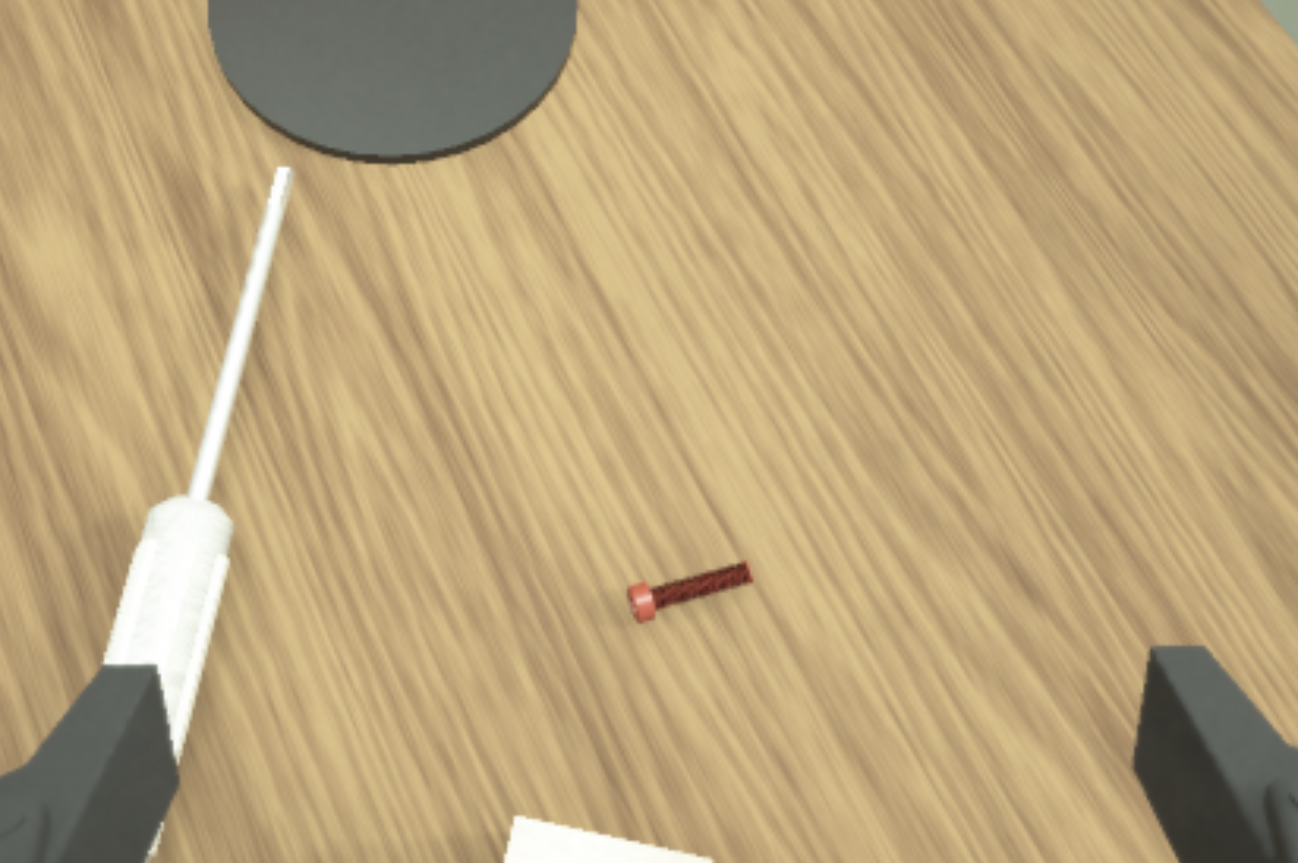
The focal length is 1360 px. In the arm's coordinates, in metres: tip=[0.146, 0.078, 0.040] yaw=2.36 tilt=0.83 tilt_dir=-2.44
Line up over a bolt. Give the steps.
Bolt: at (685, 590)
Spot straight below the gripper: (597, 817)
Offset right in the picture ~ 0.019 m
Offset up in the picture ~ 0.042 m
Picture right, in the arm's axes = (cos(yaw), sin(yaw)) = (cos(2.36), sin(2.36)) = (-0.710, 0.704)
Picture up, in the arm's axes = (-sin(yaw), cos(yaw)) = (-0.704, -0.710)
Move = offset right * picture right + offset up * picture up = 0.019 * (-0.710, 0.704) + 0.042 * (-0.704, -0.710) = (-0.043, -0.016) m
Goal = tip + move = (0.146, 0.078) + (-0.043, -0.016) = (0.103, 0.062) m
Distance to move = sqrt((-0.043)**2 + (-0.016)**2) = 0.046 m
Lined up already (within 0.02 m)? 0.046 >= 0.02, so no
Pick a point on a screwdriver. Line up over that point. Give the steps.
Screwdriver: at (193, 527)
Spot straight below the gripper: (597, 817)
Offset right in the picture ~ -0.078 m
Offset up in the picture ~ 0.052 m
Picture right, in the arm's axes = (cos(yaw), sin(yaw)) = (cos(2.36), sin(2.36)) = (-0.710, 0.704)
Picture up, in the arm's axes = (-sin(yaw), cos(yaw)) = (-0.704, -0.710)
Move = offset right * picture right + offset up * picture up = -0.078 * (-0.710, 0.704) + 0.052 * (-0.704, -0.710) = (0.019, -0.092) m
Goal = tip + move = (0.146, 0.078) + (0.019, -0.092) = (0.165, -0.014) m
Distance to move = sqrt(0.019**2 + (-0.092)**2) = 0.094 m
Lined up already (within 0.02 m)? 0.094 >= 0.02, so no
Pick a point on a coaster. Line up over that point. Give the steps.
Coaster: at (392, 11)
Spot straight below the gripper: (597, 817)
Offset right in the picture ~ -0.049 m
Offset up in the picture ~ 0.185 m
Picture right, in the arm's axes = (cos(yaw), sin(yaw)) = (cos(2.36), sin(2.36)) = (-0.710, 0.704)
Picture up, in the arm's axes = (-sin(yaw), cos(yaw)) = (-0.704, -0.710)
Move = offset right * picture right + offset up * picture up = -0.049 * (-0.710, 0.704) + 0.185 * (-0.704, -0.710) = (-0.095, -0.166) m
Goal = tip + move = (0.146, 0.078) + (-0.095, -0.166) = (0.051, -0.088) m
Distance to move = sqrt((-0.095)**2 + (-0.166)**2) = 0.191 m
Lined up already (within 0.02 m)? 0.191 >= 0.02, so no
